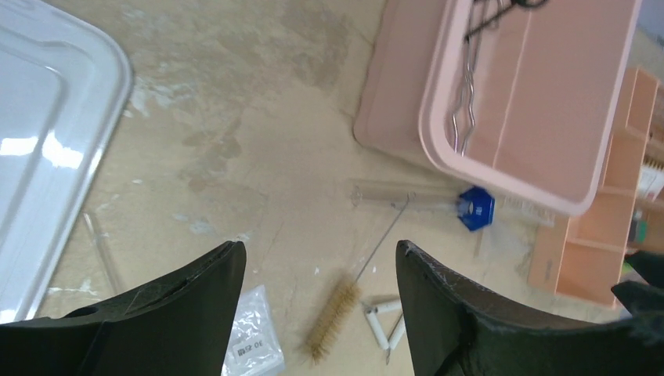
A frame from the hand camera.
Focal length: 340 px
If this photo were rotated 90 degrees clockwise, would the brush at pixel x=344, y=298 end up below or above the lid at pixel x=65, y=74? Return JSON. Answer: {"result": "below"}
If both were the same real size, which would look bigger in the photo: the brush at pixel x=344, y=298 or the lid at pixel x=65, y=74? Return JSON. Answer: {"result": "the lid"}
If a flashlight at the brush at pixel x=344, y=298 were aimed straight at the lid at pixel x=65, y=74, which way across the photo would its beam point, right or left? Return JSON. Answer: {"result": "left"}
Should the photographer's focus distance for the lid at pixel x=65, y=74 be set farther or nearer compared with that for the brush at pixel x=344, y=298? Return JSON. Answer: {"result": "nearer"}
